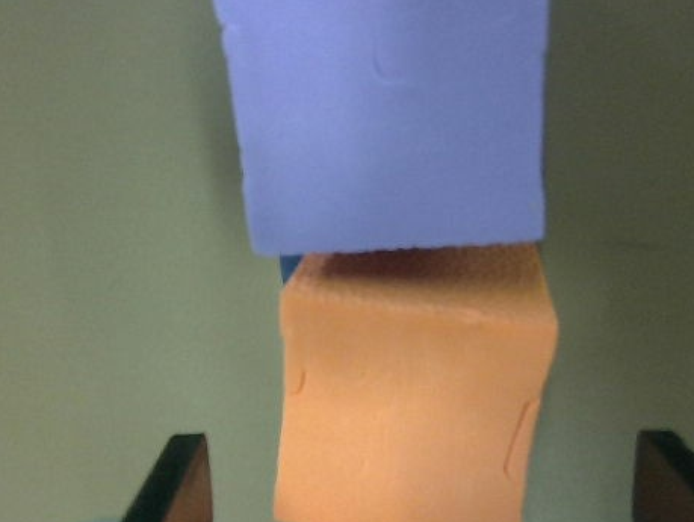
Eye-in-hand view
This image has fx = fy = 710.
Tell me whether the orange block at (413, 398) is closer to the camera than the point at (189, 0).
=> Yep.
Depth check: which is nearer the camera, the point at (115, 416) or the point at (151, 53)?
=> I'd say the point at (151, 53).
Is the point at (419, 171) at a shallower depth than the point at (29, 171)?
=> Yep.
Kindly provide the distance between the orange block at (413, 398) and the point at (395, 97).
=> I'd say 7 cm.
